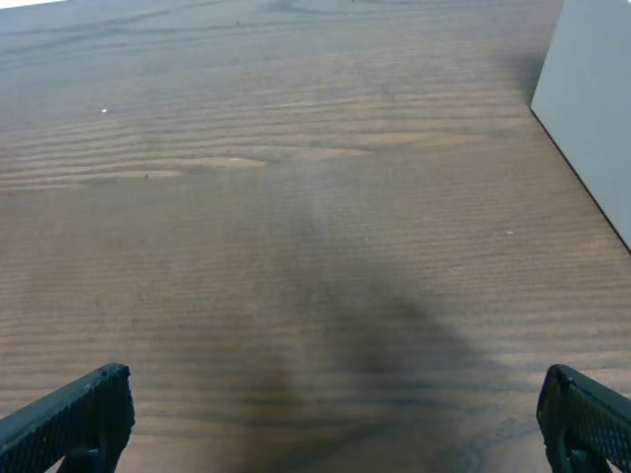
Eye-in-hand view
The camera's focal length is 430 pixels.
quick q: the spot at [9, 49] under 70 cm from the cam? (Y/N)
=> Y.
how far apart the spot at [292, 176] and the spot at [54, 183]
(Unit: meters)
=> Roughly 0.181 m.
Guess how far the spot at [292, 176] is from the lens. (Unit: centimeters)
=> Roughly 29.7 cm.
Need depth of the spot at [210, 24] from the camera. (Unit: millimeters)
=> Roughly 452 mm.
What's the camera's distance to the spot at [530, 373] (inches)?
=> Roughly 7.8 in.
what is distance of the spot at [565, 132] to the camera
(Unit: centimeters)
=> Roughly 27.0 cm.
